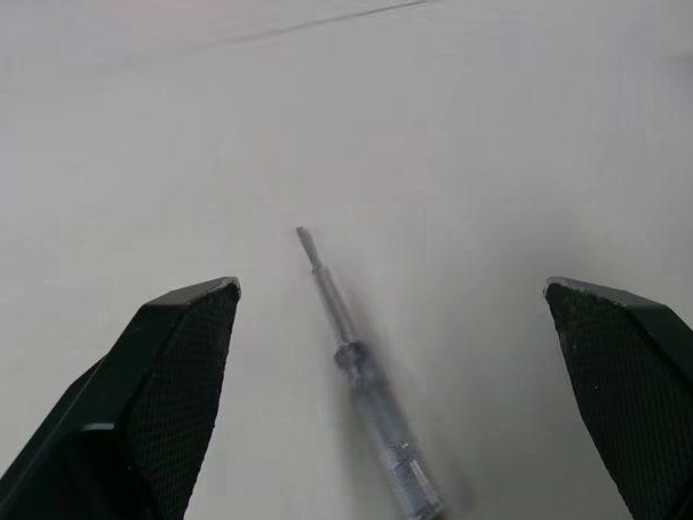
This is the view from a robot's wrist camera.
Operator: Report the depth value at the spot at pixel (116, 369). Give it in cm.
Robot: It's 6.2 cm away.
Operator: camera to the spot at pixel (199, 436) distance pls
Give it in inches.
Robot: About 3.0 in.
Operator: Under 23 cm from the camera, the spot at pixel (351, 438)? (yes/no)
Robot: Yes.
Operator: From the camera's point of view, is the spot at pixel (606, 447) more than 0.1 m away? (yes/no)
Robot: No.
